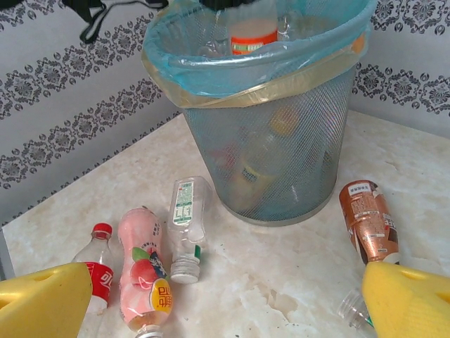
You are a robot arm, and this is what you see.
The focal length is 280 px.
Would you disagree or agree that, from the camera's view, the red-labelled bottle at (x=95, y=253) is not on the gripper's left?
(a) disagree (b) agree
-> (a) disagree
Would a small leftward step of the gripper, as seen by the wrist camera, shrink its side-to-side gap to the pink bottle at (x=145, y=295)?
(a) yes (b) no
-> (a) yes
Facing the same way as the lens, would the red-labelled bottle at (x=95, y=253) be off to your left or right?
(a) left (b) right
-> (a) left
